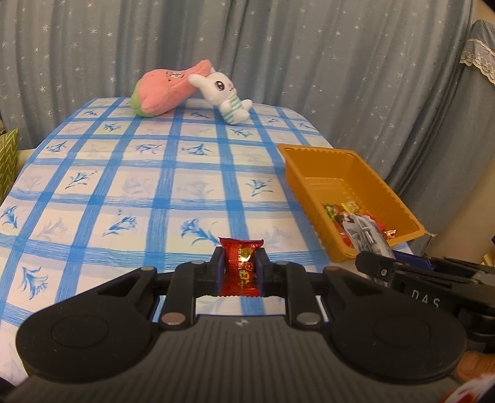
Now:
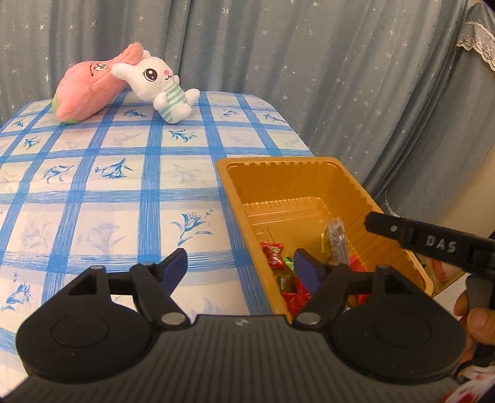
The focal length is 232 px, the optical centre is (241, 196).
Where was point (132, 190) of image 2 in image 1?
[213, 163]
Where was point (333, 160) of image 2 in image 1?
[351, 152]
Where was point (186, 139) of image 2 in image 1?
[245, 136]
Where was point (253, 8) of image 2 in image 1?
[289, 36]
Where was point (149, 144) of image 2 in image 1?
[219, 136]
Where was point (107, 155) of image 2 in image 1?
[187, 141]
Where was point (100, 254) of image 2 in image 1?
[197, 198]
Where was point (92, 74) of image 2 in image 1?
[169, 80]
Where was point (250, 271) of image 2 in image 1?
[300, 214]
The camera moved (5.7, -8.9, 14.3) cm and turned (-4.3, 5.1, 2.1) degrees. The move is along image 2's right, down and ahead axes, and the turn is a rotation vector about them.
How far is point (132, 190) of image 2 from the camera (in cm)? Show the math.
Match in image 1: (213, 163)
Lens distortion: too large to triangulate
Estimated depth: about 30.8 cm
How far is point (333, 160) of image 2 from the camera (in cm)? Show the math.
Match in image 1: (351, 152)
Lens distortion: too large to triangulate
Estimated depth: about 36.1 cm
